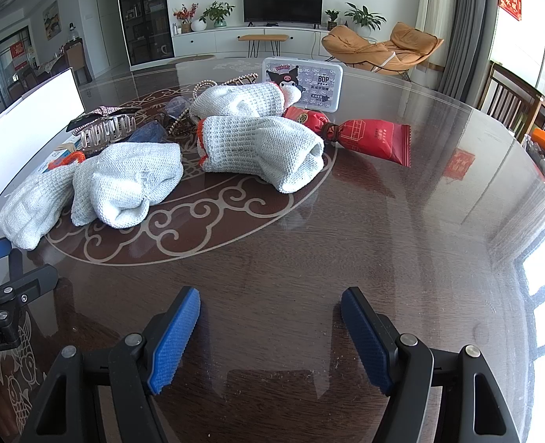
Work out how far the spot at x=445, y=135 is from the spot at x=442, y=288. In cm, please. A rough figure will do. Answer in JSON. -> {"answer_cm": 26}
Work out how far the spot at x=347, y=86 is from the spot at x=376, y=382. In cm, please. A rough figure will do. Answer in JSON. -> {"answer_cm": 42}
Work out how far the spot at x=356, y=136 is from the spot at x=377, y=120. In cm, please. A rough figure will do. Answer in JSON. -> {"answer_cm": 3}
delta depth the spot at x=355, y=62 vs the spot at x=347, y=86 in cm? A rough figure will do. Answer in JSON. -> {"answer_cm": 102}
